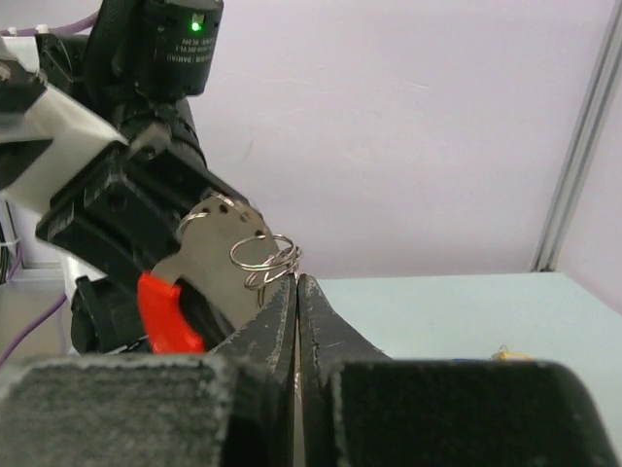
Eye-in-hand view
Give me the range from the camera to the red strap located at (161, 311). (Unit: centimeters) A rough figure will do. About 19 cm.
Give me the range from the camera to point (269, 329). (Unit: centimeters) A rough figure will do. About 9 cm.
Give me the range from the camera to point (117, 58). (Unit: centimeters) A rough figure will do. About 23 cm.
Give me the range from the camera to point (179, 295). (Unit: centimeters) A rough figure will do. About 19 cm.
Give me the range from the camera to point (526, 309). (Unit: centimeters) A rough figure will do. About 70 cm.
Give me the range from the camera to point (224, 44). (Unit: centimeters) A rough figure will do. About 64 cm.
